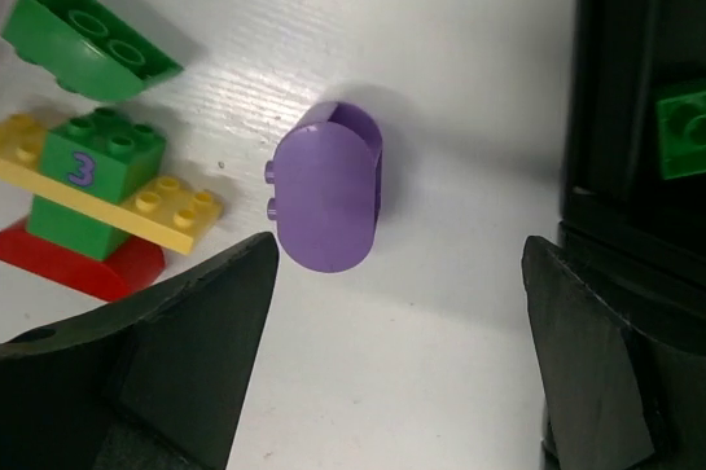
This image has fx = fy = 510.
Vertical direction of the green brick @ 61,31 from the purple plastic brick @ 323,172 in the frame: up
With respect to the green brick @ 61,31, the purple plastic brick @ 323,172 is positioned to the right in the frame.
